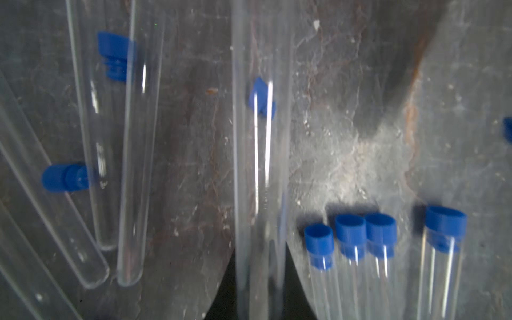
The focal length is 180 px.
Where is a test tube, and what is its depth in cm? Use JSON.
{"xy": [445, 220], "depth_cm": 9.1}
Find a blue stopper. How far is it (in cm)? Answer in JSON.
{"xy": [64, 178], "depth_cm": 10.0}
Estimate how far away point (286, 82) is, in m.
0.098
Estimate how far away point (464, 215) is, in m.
0.091
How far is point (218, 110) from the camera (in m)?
0.102
